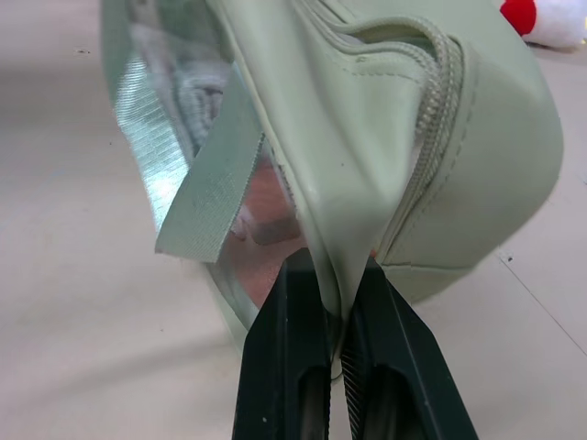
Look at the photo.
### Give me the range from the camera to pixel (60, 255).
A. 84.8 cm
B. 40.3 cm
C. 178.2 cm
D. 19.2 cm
D

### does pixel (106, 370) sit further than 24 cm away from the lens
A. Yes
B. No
B

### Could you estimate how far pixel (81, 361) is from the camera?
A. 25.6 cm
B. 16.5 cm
B

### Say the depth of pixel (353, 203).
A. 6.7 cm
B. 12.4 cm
A

